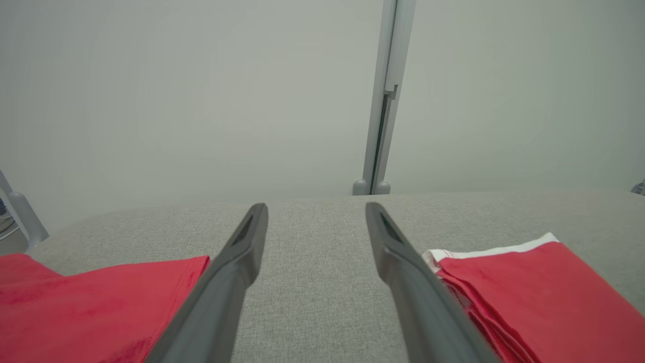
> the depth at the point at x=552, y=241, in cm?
It's about 21.0 centimetres away.
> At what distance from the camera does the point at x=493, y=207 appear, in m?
Roughly 0.377 metres.
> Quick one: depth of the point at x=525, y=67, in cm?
I'd say 59.9 centimetres.
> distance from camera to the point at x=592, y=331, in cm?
I'd say 14.2 centimetres.
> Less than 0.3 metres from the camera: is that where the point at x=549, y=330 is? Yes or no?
yes
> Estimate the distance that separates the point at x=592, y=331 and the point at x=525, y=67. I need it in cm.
Somewhere around 69.9 centimetres.
